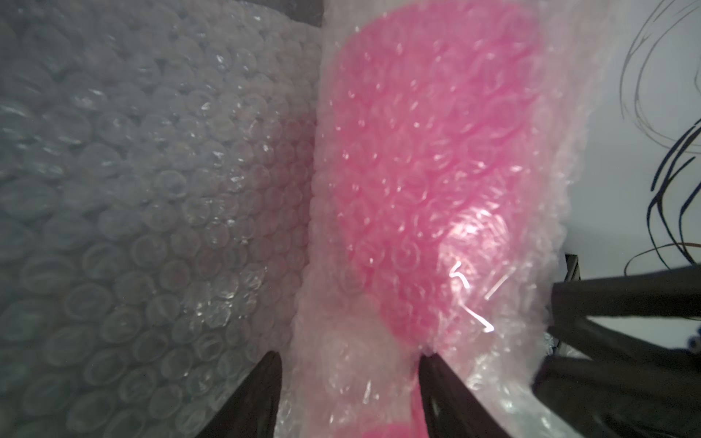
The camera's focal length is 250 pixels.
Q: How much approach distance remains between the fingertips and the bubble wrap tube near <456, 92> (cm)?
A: 1.4 cm
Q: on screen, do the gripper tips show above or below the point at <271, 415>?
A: above
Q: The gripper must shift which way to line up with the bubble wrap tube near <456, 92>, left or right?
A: right
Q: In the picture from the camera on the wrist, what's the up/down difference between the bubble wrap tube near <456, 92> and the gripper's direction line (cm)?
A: up 8.7 cm
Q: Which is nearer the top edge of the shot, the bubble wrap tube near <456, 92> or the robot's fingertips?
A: the bubble wrap tube near <456, 92>
